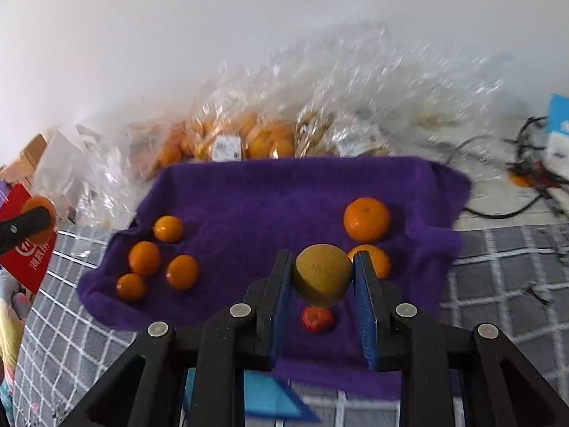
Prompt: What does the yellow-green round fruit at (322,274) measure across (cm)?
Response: 2.4

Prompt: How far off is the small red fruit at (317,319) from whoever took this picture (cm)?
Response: 18.3

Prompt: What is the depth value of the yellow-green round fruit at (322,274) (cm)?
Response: 10.5

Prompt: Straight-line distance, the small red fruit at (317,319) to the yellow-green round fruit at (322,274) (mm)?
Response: 99

